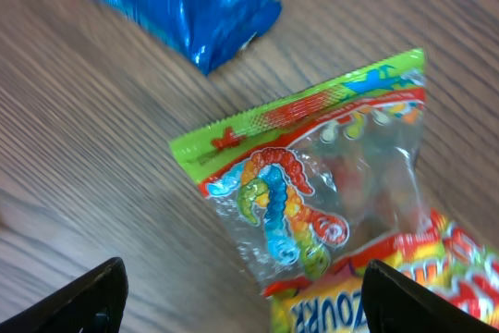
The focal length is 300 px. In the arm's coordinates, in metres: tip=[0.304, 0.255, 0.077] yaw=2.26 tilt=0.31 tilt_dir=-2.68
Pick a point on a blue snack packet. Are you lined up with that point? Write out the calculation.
Blue snack packet: at (205, 28)
Where the gripper would land: (233, 205)
Gap right in the image ≈ -0.014 m
Gap up in the image ≈ 0.090 m
Image right, in the arm's axes = (cos(yaw), sin(yaw)) = (cos(2.26), sin(2.26)) = (-0.636, 0.772)
Image up, in the arm's axes = (-sin(yaw), cos(yaw)) = (-0.772, -0.636)
Move = gap right · image right + gap up · image up = -0.014 · (-0.636, 0.772) + 0.090 · (-0.772, -0.636) = (-0.061, -0.068) m
Target = tip + move = (0.304, 0.255) + (-0.061, -0.068) = (0.243, 0.187) m
Distance to move = √((-0.061)² + (-0.068)²) = 0.091 m
Lined up (within 0.02 m)? 0.091 ≥ 0.02, so no
